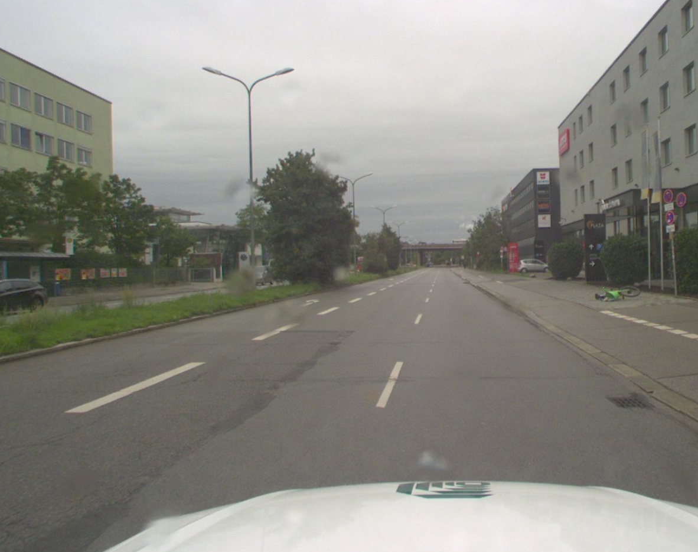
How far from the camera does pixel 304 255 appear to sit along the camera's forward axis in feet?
111

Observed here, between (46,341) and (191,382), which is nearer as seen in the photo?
(191,382)

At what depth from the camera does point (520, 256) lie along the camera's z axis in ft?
232

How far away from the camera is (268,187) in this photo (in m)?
35.7

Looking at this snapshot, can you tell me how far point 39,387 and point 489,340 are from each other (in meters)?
7.21

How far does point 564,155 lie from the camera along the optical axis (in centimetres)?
5591

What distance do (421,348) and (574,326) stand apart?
4155 mm

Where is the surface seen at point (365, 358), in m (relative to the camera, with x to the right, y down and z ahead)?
(0.35, 1.32, 9.40)

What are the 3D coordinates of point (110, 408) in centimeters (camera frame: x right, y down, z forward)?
(-253, 142, 680)

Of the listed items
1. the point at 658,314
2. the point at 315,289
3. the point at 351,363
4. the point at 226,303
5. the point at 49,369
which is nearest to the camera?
the point at 351,363

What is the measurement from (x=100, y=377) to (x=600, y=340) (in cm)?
807

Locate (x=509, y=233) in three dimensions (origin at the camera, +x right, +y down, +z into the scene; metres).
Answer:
(21.43, -5.52, 72.61)

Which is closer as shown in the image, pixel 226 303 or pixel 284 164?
pixel 226 303

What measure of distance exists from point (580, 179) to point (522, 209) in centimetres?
2694

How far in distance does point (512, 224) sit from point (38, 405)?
7045cm

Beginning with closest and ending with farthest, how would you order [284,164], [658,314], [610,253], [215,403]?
[215,403] < [658,314] < [610,253] < [284,164]

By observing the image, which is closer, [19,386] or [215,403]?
[215,403]

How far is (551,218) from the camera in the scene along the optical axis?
6547 centimetres

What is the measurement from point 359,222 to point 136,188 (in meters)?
21.5

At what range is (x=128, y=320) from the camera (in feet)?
48.3

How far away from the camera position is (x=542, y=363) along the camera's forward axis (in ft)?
27.4

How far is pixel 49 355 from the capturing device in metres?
11.0

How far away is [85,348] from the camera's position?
11.8 m
